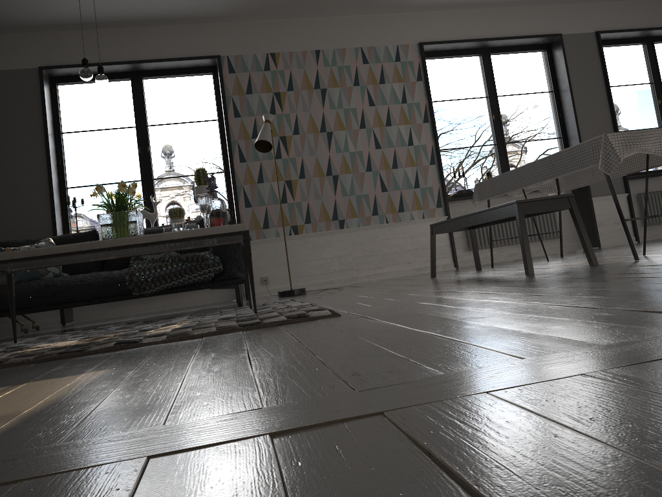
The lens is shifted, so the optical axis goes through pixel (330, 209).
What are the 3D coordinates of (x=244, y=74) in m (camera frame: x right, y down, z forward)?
(-0.94, -1.46, 6.21)

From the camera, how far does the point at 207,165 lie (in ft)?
121

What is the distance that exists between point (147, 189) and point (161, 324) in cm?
307

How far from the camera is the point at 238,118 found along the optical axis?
6145 mm

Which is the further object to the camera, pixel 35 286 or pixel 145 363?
pixel 35 286

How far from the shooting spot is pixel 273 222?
6.07 meters

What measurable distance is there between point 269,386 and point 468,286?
2253 mm

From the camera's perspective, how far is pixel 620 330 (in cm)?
118

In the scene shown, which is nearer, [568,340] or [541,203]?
[568,340]

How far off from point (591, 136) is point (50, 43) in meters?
6.16

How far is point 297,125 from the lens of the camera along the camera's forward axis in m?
6.25

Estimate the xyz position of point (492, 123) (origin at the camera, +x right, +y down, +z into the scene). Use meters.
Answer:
(1.94, -1.03, 6.90)

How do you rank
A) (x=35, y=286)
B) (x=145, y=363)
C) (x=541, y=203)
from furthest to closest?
1. (x=35, y=286)
2. (x=541, y=203)
3. (x=145, y=363)

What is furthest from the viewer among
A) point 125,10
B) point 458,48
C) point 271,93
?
point 458,48

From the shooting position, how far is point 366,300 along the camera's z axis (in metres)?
3.18

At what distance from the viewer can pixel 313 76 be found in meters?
6.35

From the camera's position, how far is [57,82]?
238 inches

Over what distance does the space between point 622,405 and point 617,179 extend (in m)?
6.93

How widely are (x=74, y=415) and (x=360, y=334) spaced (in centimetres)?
85

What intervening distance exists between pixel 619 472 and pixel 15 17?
636 centimetres

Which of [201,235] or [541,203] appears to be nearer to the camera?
[201,235]

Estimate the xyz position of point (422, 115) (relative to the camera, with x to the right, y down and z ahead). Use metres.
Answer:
(1.04, -1.07, 6.52)

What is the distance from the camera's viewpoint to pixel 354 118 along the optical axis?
20.9 ft
